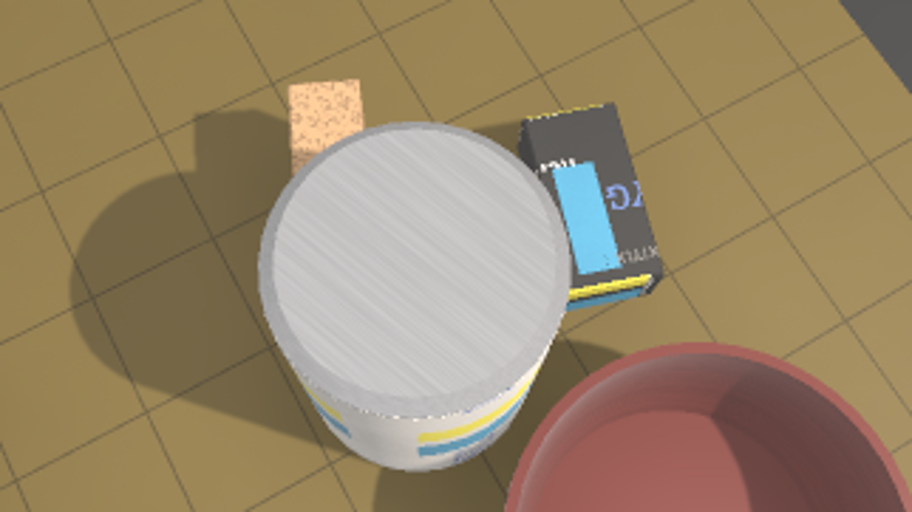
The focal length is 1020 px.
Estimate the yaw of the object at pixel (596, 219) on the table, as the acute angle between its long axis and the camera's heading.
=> 16°
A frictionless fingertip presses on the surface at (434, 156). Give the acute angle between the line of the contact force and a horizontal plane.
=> 90°
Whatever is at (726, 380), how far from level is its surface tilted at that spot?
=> 81°
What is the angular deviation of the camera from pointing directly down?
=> 19°
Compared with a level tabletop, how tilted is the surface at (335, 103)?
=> 0°
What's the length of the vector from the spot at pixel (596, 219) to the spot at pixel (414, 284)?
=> 11.4cm
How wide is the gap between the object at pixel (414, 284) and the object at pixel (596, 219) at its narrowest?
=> 1.3cm
